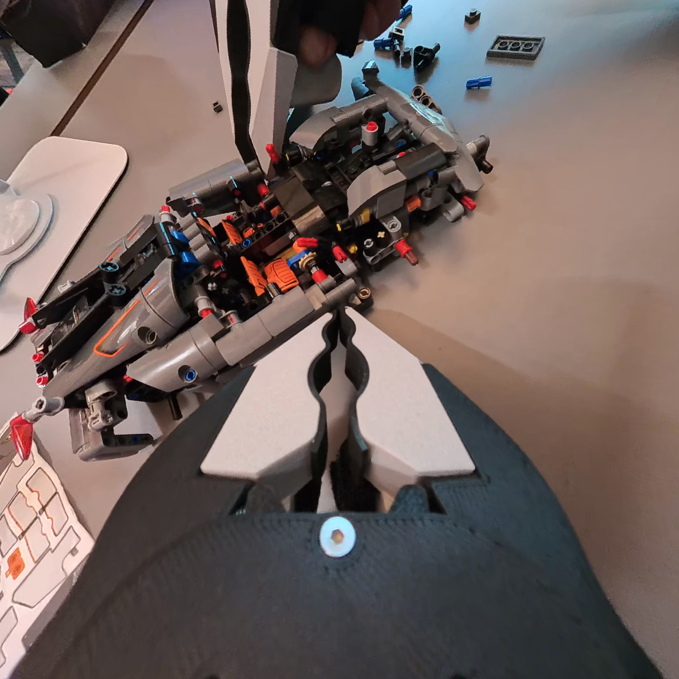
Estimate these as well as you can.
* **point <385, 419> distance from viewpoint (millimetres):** 75
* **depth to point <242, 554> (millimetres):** 47
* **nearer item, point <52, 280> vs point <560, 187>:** point <560, 187>
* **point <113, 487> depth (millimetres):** 178
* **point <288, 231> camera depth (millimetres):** 163
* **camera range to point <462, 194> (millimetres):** 172
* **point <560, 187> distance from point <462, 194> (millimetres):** 52
